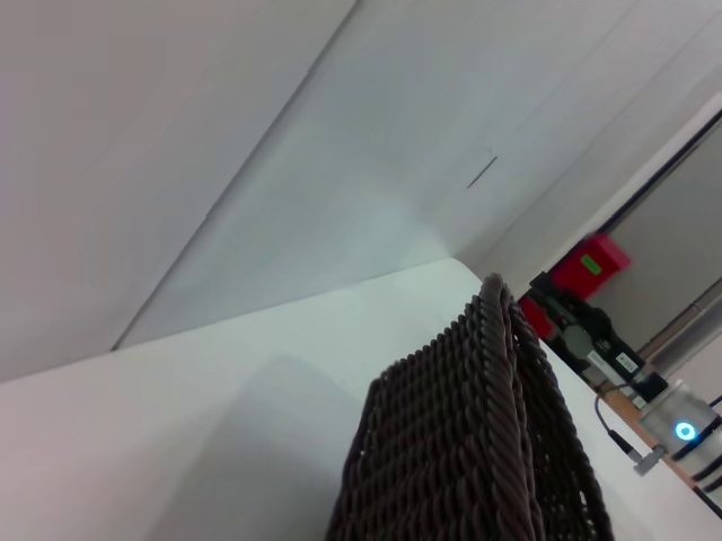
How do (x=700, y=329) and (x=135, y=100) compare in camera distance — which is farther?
(x=700, y=329)

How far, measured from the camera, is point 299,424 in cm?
49.5

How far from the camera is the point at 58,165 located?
0.874 feet

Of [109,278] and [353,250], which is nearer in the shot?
[109,278]

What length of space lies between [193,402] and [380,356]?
0.26m

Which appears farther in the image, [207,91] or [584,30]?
[584,30]

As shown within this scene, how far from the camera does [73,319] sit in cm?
36.4

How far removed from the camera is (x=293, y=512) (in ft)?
1.39

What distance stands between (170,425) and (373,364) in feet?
0.87

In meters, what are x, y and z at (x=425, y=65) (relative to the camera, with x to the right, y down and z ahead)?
(0.045, -0.130, 0.432)

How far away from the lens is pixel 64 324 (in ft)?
1.18

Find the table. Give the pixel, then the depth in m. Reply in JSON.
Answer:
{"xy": [204, 395], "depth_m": 0.451}

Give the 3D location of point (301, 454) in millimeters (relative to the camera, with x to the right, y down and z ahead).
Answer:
(-35, 124, 471)

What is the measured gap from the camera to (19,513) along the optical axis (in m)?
0.31

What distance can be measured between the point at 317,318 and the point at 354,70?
305 mm

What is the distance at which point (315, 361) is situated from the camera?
57.6cm

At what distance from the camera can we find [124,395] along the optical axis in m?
0.40

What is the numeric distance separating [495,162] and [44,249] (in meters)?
0.53
